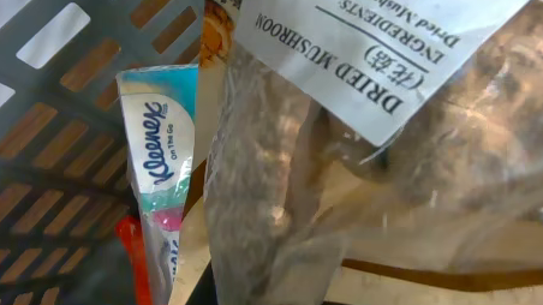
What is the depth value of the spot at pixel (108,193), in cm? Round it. Around 25 cm.
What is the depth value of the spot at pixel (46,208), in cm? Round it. Around 21 cm.
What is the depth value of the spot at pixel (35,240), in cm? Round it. Around 22 cm.
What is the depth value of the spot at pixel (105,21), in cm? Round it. Around 16 cm.
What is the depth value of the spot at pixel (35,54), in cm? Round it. Around 14 cm.
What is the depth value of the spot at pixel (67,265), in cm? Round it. Around 27 cm.
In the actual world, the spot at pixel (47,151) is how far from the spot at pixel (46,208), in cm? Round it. Around 4 cm.
